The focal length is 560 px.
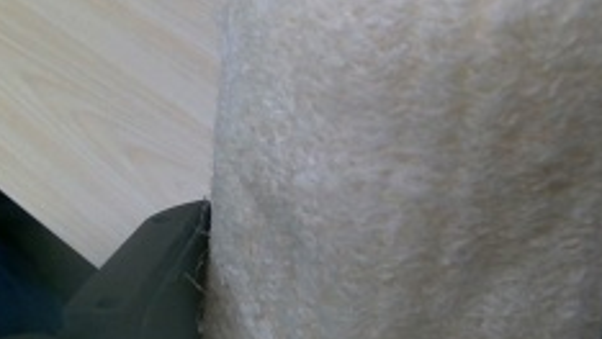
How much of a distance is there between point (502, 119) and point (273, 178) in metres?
0.027

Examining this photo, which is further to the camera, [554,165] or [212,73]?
[212,73]

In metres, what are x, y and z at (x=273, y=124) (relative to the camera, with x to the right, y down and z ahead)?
(-0.003, -0.005, 0.065)

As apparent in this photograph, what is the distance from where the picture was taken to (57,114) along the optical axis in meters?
0.335

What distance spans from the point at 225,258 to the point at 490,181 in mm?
36

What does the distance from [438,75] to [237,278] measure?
0.122 ft

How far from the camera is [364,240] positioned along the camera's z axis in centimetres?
6.3

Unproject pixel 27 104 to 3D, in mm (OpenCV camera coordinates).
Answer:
(-161, -38, 345)

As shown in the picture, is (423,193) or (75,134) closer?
(423,193)

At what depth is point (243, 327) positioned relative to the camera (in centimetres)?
7.5

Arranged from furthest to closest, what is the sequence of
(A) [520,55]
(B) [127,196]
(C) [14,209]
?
1. (C) [14,209]
2. (B) [127,196]
3. (A) [520,55]

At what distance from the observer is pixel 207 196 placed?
29.5 cm

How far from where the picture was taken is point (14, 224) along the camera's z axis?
0.445 m

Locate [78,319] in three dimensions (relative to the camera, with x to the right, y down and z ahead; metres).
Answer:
(-0.027, 0.018, 0.068)

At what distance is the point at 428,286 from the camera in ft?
0.207

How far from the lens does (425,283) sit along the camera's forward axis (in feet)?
0.207

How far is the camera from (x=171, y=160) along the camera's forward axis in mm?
303

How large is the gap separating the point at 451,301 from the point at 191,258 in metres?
0.039

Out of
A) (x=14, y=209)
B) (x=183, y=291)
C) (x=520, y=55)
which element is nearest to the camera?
(x=520, y=55)

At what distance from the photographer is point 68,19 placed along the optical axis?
32.7 centimetres

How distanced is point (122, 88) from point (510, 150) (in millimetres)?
284
